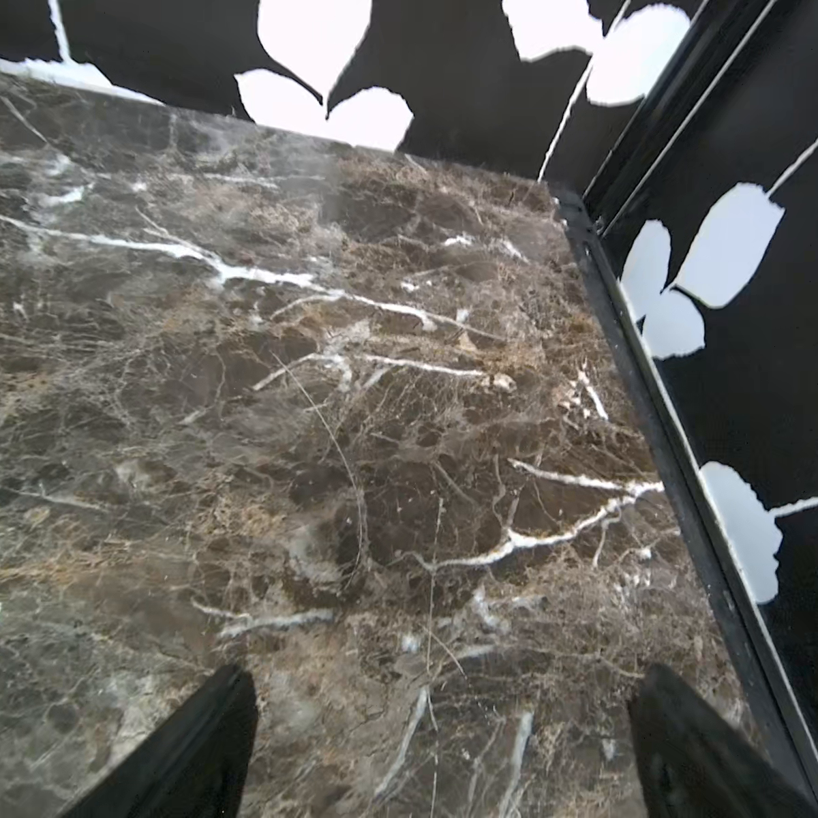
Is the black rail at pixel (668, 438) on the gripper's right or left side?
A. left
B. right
B.
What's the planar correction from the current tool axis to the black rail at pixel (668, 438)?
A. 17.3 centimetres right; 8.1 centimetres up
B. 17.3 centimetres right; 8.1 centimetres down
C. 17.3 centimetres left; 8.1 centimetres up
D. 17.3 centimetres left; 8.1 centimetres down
B.
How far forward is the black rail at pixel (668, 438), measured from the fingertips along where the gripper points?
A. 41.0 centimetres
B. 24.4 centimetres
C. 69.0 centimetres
B.
